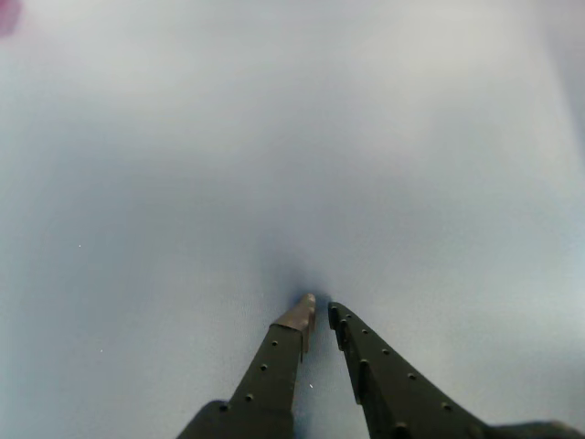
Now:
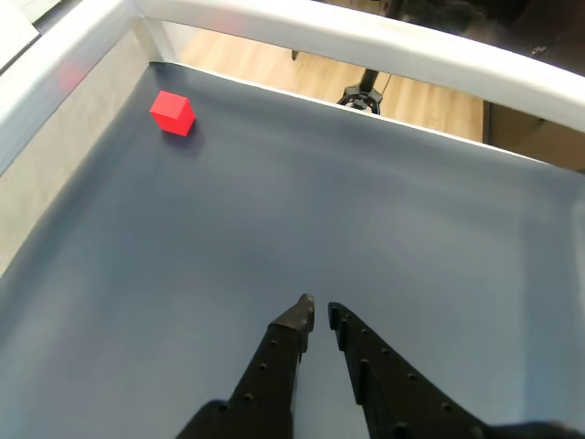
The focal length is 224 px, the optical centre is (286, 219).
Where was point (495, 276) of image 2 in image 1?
out of view
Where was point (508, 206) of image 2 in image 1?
out of view
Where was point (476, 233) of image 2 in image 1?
out of view
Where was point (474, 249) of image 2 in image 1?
out of view
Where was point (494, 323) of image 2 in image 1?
out of view
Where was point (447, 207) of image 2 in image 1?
out of view
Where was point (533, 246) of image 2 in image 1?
out of view
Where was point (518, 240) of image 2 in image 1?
out of view
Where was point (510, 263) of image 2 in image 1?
out of view
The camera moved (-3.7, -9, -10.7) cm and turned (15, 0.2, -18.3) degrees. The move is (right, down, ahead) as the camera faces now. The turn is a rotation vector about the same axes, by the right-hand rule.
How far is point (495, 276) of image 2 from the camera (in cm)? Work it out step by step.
In image 1: out of view, so can't triangulate
Depth ≈ 23.4 cm
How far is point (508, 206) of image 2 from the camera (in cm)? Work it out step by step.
In image 1: out of view, so can't triangulate
Depth ≈ 25.6 cm
